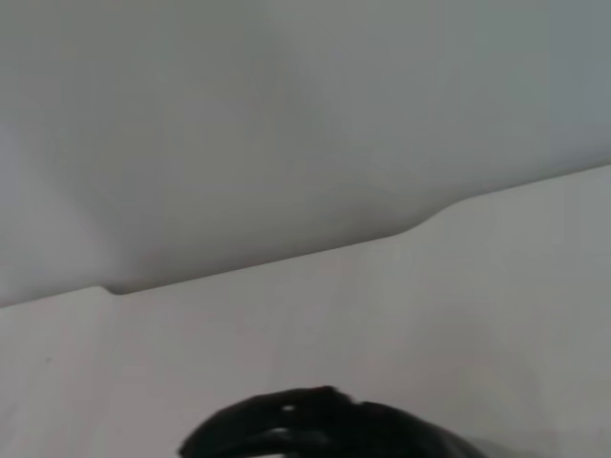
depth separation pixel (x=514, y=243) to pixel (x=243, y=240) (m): 0.159
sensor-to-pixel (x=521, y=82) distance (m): 0.398
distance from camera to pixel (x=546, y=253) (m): 0.387
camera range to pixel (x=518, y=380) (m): 0.332
